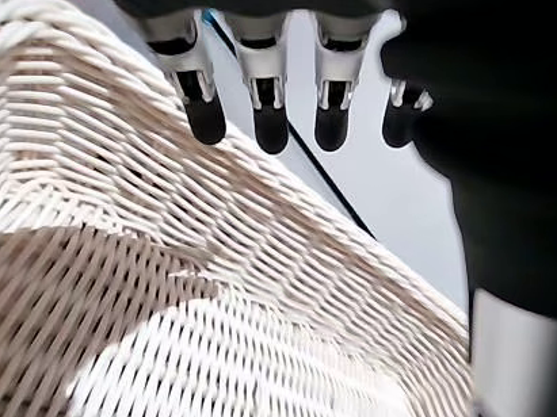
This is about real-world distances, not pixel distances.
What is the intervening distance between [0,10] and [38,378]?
0.134 m

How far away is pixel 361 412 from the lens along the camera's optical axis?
0.254 metres

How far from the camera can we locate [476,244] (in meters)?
0.063

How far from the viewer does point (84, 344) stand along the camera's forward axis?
17.4cm

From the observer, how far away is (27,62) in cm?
17.5

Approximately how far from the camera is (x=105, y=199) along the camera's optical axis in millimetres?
217

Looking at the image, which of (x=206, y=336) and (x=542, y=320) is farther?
(x=206, y=336)

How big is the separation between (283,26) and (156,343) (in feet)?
0.493

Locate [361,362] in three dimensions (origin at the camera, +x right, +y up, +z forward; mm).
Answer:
(58, -108, 287)

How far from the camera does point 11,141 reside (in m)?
0.184

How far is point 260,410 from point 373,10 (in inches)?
7.64

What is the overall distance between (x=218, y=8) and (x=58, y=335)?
14.9 cm

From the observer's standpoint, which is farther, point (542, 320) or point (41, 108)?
point (41, 108)

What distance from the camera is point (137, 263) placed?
21.5cm

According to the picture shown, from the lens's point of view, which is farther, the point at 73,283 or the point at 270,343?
the point at 270,343

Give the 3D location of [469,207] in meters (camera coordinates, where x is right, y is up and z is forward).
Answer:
(0.027, 0.000, 0.061)

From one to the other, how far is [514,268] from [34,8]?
0.611 ft

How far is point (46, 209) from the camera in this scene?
19.9 centimetres

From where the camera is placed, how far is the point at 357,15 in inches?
2.99

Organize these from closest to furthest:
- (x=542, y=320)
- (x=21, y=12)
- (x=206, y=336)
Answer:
1. (x=542, y=320)
2. (x=21, y=12)
3. (x=206, y=336)

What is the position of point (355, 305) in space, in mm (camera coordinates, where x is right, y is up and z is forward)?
(50, -63, 270)

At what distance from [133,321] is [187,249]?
2.12 inches

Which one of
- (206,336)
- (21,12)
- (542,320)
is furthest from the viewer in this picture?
(206,336)
